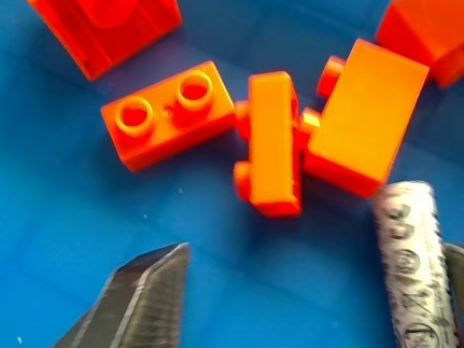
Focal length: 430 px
* **the orange brick width across:** 2 cm
* **the orange brick z distance from camera:** 10 cm
* **the orange brick span:** 4 cm
